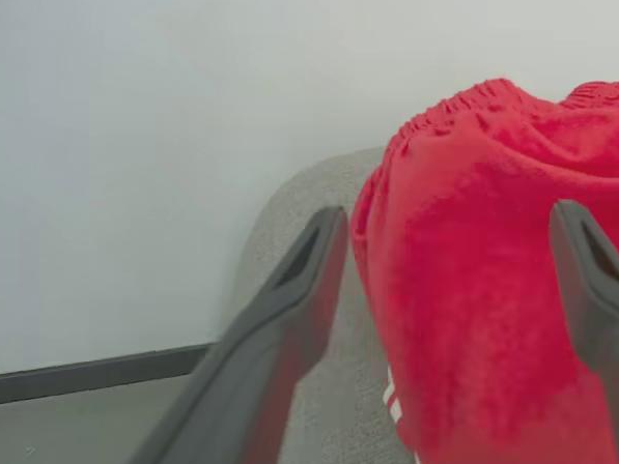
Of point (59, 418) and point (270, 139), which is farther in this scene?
point (59, 418)

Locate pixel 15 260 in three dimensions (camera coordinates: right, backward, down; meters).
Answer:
(-0.262, -0.532, 0.024)

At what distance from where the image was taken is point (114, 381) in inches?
23.41

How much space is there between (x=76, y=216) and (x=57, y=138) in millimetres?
85

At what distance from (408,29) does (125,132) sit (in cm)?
23.5

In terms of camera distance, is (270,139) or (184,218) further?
(184,218)

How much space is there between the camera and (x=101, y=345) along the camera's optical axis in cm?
63.8

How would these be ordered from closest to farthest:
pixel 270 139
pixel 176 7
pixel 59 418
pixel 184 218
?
pixel 176 7
pixel 270 139
pixel 184 218
pixel 59 418

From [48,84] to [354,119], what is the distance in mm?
224

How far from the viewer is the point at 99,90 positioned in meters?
0.411

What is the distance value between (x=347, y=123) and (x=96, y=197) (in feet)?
0.734

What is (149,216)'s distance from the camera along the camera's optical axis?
50.4 cm

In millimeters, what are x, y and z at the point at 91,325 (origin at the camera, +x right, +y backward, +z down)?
(-224, -610, 98)

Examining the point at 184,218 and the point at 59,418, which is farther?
the point at 59,418

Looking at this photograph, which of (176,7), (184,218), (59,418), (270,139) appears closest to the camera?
(176,7)

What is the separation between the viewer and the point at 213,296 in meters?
0.591

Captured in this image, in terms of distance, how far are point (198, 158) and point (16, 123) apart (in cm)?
13.0

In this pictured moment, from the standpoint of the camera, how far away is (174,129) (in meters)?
0.439

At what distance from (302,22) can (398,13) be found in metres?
0.071

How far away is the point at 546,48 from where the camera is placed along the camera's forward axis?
15.40 inches

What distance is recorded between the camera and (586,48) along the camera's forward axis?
391mm

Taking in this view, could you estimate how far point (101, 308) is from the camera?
591 millimetres

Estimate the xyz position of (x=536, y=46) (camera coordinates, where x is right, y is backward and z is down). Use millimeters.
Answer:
(185, -390, -154)
